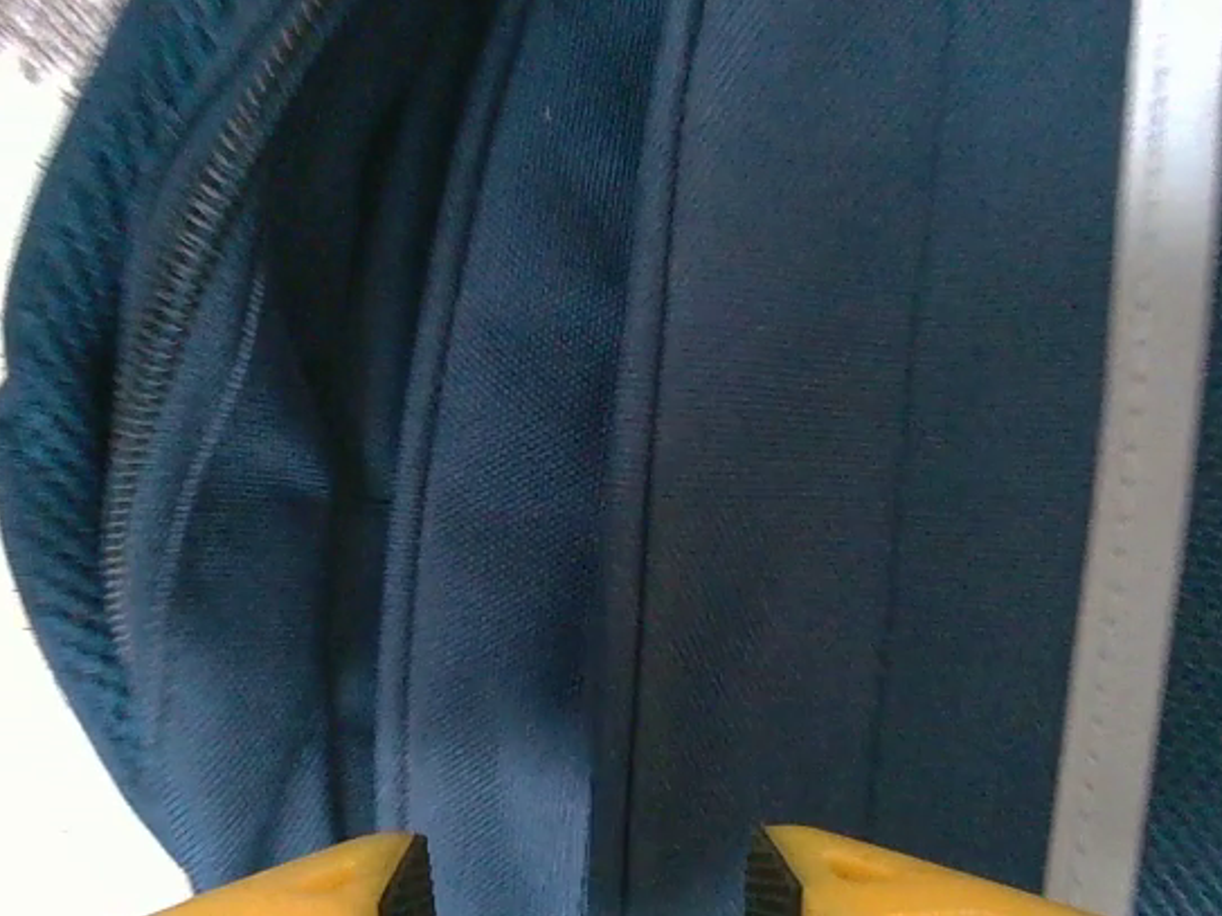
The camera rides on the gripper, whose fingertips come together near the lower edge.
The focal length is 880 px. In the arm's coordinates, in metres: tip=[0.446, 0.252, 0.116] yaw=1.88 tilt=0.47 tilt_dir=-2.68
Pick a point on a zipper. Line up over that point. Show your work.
Zipper: at (183, 262)
Where the gripper would land: (596, 832)
Error right in the picture ≈ -0.052 m
Error up in the picture ≈ 0.072 m
Picture right, in the arm's axes = (cos(yaw), sin(yaw)) = (cos(1.88), sin(1.88)) = (-0.304, 0.953)
Picture up, in the arm's axes = (-sin(yaw), cos(yaw)) = (-0.953, -0.304)
Move = error right * picture right + error up * picture up = -0.052 * (-0.304, 0.953) + 0.072 * (-0.953, -0.304) = (-0.053, -0.071) m
Goal = tip + move = (0.446, 0.252) + (-0.053, -0.071) = (0.393, 0.181) m
Distance to move = sqrt((-0.053)^2 + (-0.071)^2) = 0.089 m
Already lined up (within 0.02 m)? 0.089 >= 0.02, so no
